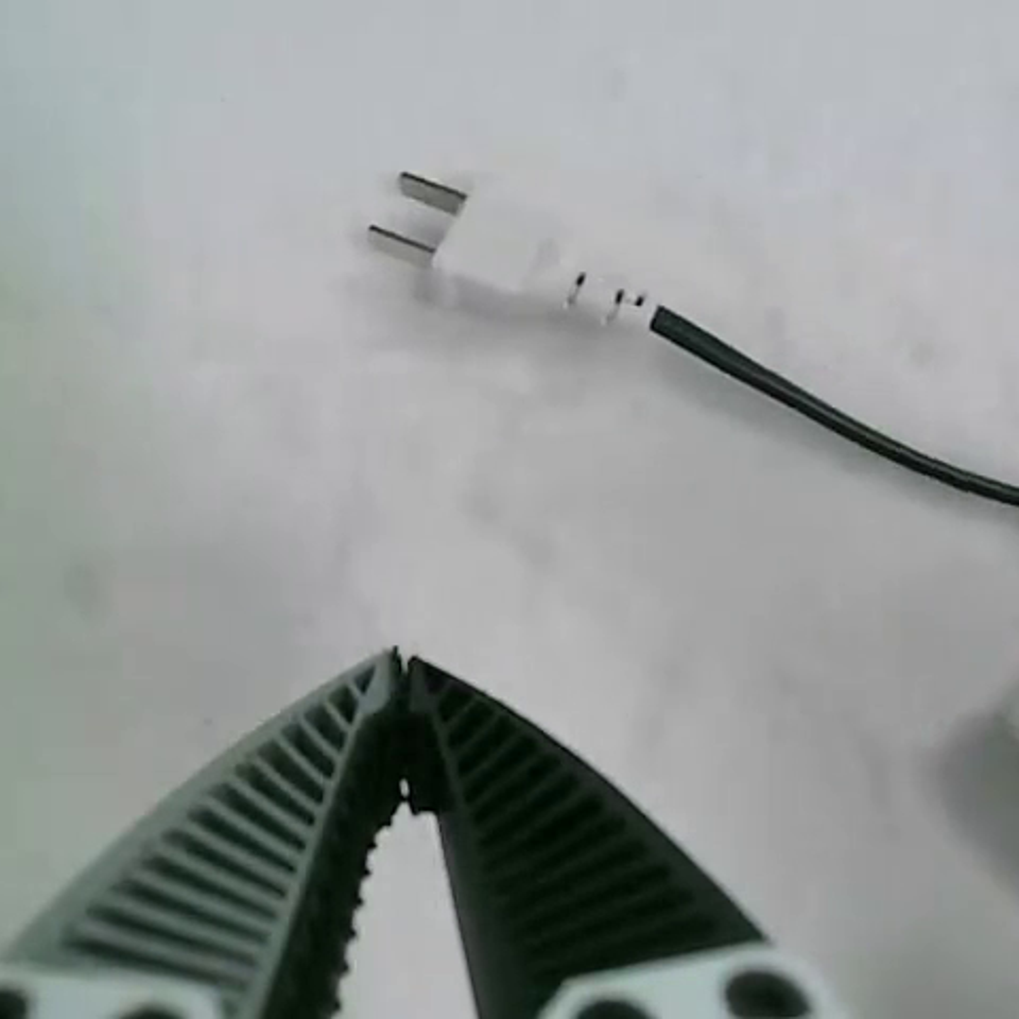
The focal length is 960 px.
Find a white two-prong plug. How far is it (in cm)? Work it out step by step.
Location: (504, 260)
Opposite edges: (500, 313), (527, 202)
Apparent size = √((527 - 500)² + (313 - 202)²) = 114 px
Real size ≈ 2.0 cm
Distance = focal length × real size / apparent size = 960 × 2.0 / 114 = 16.8 cm
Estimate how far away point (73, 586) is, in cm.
16.7
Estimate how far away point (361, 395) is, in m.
0.163
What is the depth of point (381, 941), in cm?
15.6
